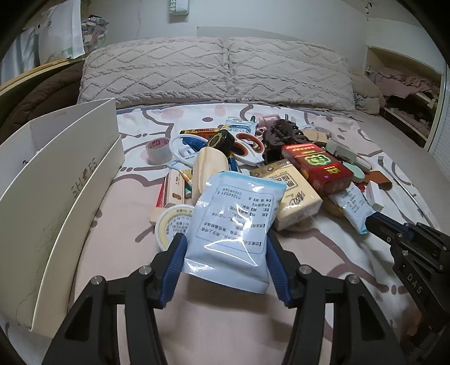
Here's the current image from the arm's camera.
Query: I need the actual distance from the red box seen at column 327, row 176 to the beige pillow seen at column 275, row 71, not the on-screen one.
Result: roughly 64.5 cm
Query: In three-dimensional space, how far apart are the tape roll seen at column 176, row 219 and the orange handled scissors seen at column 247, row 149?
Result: roughly 15.7 cm
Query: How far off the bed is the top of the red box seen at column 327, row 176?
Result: roughly 5.3 cm
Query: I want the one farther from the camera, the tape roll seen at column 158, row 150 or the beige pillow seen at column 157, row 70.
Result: the beige pillow
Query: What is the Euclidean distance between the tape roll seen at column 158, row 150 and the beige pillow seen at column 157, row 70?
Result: roughly 48.0 cm
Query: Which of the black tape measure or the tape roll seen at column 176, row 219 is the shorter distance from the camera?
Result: the tape roll
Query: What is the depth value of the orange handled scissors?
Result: roughly 25.4 cm
